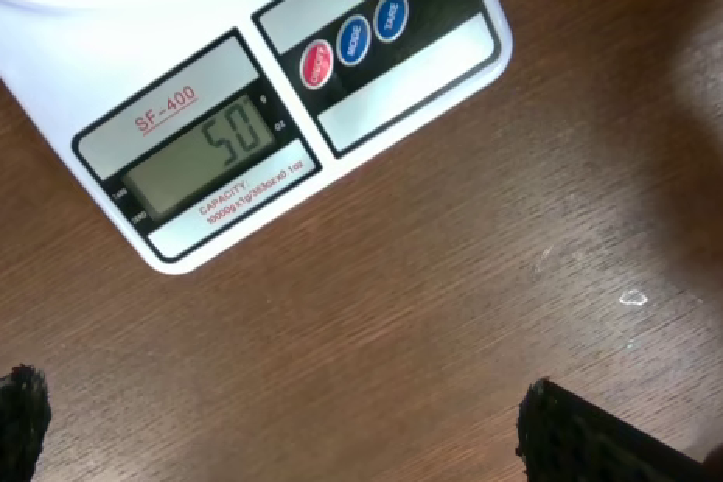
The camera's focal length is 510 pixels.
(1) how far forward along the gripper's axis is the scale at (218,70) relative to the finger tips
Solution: 10.1 centimeters
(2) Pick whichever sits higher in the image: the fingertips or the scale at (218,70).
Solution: the scale at (218,70)
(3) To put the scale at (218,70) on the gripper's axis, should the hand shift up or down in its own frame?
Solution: up
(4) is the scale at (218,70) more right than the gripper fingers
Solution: nope
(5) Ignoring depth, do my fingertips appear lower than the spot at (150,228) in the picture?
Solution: yep
